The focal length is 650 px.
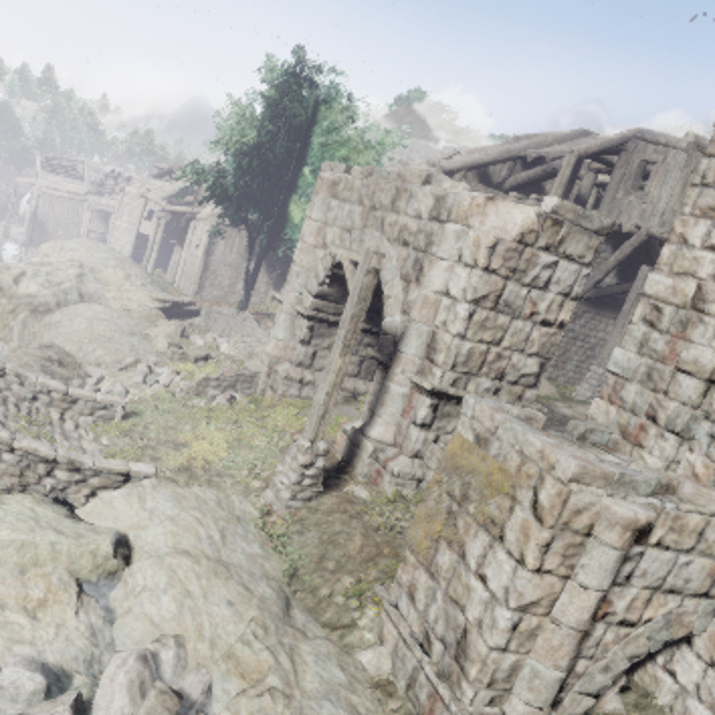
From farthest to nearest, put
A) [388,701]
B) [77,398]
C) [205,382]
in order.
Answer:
1. [205,382]
2. [77,398]
3. [388,701]

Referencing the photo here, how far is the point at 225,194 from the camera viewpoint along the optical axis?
30705mm

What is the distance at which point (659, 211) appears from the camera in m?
23.0

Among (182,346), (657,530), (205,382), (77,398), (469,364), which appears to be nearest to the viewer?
(657,530)

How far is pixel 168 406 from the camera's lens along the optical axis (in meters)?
16.1

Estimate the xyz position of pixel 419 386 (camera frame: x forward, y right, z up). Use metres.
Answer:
(12.70, 1.11, -0.60)

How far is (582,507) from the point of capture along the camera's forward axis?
6784mm

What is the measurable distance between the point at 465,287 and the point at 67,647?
29.0ft

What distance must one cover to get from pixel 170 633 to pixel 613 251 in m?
22.1

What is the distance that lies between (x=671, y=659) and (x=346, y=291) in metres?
11.2

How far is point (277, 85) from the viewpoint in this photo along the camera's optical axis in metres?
30.8

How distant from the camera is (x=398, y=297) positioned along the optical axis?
45.1ft

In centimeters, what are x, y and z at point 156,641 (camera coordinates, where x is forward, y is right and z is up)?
(805, -269, -380)

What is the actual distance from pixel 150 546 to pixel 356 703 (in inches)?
166

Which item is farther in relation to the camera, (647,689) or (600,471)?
(647,689)

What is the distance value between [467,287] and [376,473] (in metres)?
3.94

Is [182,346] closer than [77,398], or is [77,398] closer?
[77,398]

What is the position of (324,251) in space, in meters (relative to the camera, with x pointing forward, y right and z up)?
(17.02, -0.95, 2.68)

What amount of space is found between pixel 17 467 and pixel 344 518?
233 inches

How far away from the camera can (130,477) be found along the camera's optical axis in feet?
38.3

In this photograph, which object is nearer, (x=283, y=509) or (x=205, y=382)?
(x=283, y=509)

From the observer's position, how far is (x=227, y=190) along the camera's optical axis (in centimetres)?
3072

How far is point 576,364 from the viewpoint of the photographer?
2620cm
